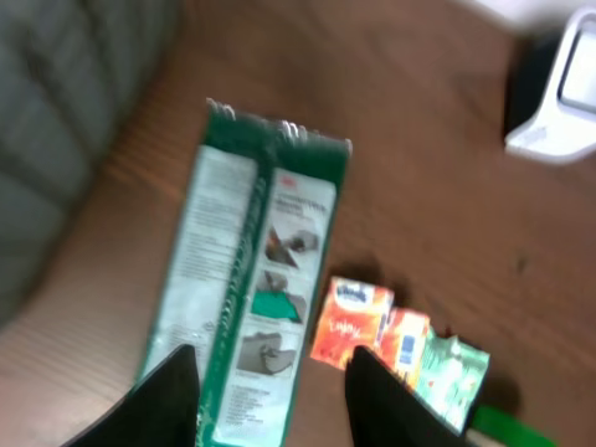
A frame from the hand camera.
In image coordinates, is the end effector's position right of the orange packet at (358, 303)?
nope
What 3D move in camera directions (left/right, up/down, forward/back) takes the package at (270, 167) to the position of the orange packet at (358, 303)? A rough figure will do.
8 centimeters to the right, 12 centimeters down and 2 centimeters back
